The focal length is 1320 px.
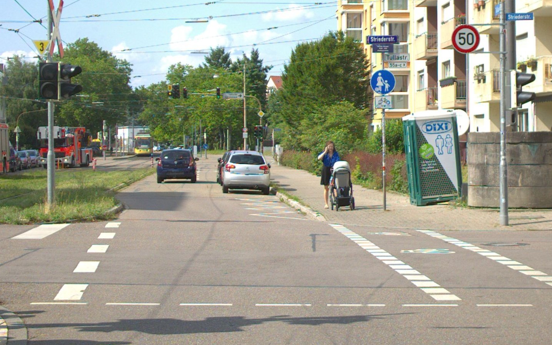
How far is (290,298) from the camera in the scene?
13.2 m

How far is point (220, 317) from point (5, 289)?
3202 millimetres

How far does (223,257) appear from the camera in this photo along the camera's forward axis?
18.2m

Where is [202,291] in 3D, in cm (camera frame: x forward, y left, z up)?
(1379, 76, -123)

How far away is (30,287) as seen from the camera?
46.3 feet

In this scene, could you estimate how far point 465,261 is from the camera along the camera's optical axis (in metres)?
17.6

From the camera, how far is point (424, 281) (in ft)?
48.9

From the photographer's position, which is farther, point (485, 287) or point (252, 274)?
point (252, 274)

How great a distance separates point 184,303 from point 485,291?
130 inches

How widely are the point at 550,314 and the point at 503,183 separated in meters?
18.1

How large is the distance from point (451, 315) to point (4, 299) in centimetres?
428

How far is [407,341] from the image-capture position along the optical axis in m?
10.1

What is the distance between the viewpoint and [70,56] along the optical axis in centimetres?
2711

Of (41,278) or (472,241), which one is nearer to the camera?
(41,278)

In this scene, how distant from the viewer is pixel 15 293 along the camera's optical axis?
44.0 feet

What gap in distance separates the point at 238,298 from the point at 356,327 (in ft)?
7.76

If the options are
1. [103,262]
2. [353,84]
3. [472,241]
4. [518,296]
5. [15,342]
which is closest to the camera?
[15,342]

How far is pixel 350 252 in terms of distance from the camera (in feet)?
63.3

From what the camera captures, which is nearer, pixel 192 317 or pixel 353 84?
pixel 192 317

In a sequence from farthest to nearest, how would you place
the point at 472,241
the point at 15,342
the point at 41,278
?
the point at 472,241
the point at 41,278
the point at 15,342

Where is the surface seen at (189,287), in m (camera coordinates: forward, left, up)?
(14.27, 0.94, -1.23)

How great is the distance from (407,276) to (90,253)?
17.0 ft

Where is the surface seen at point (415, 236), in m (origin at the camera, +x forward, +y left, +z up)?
(22.97, -2.44, -1.10)
